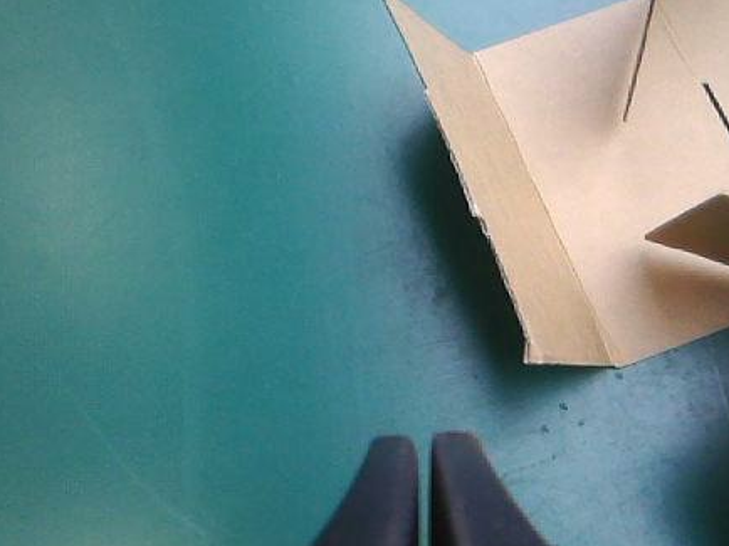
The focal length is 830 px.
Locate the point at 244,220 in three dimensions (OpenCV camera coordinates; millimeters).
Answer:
(-60, -26, 423)

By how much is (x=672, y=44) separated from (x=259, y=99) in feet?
0.72

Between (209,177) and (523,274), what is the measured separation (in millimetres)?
184

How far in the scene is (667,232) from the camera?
0.35 meters

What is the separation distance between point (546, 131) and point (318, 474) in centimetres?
20.4

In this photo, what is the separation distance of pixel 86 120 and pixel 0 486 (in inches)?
7.39

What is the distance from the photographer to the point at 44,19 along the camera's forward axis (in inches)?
18.61

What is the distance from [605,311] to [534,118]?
0.353 feet

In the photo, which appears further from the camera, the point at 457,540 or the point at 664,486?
the point at 664,486

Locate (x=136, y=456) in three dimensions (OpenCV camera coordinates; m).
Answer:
(-0.104, 0.084, 0.389)

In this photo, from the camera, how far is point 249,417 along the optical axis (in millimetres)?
390

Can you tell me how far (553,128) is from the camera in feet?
1.38

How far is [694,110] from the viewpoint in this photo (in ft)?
1.37

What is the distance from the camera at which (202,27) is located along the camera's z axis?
46.3 cm

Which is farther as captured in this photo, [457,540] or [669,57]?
[669,57]

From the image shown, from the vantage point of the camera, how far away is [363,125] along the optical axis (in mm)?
435

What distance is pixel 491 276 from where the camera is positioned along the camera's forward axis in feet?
1.32

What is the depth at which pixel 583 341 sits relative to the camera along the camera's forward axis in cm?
35.7

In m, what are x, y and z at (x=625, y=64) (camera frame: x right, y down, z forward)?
(0.137, -0.109, 0.429)

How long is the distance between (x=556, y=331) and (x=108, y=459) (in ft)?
0.70
